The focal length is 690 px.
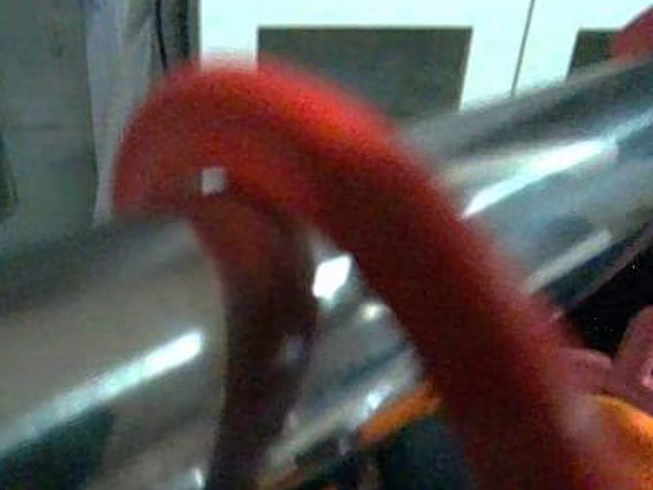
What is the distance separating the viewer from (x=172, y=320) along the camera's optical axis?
61 millimetres

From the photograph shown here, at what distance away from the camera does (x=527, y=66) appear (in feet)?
2.675

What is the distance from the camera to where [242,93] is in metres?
0.071

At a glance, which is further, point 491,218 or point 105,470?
point 491,218

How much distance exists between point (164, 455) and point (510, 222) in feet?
0.163

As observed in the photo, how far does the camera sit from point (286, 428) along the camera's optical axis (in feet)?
0.225

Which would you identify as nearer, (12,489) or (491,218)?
(12,489)

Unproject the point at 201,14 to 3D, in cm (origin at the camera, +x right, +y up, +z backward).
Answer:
(-12.6, 22.9, -69.3)

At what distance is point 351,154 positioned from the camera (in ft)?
0.214

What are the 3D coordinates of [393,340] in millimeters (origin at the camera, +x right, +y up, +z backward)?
(7, -10, -74)

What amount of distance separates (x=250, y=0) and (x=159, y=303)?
0.693 m

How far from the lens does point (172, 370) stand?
0.060 m

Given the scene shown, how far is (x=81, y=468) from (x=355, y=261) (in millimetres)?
32

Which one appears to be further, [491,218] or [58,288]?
[491,218]

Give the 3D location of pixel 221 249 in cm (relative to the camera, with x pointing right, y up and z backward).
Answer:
(-1.0, 0.0, -6.7)

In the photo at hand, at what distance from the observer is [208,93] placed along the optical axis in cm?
7.3

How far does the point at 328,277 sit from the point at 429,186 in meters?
0.014

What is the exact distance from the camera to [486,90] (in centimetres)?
81.4

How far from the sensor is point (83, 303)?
5.9cm
